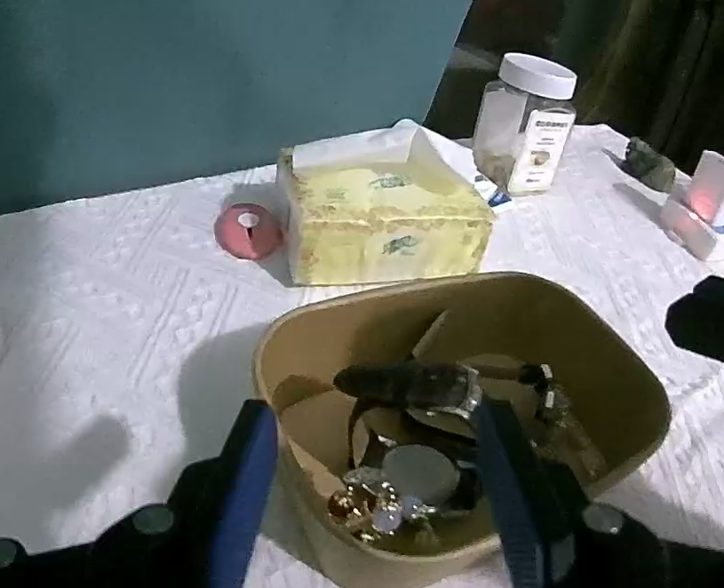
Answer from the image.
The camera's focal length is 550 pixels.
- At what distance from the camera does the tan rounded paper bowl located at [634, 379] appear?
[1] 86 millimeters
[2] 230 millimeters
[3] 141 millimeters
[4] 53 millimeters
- [2] 230 millimeters
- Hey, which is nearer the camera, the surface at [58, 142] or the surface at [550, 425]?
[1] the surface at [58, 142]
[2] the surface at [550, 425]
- [2] the surface at [550, 425]
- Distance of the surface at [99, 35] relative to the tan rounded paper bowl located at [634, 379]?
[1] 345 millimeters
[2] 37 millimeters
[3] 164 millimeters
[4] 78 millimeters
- [1] 345 millimeters
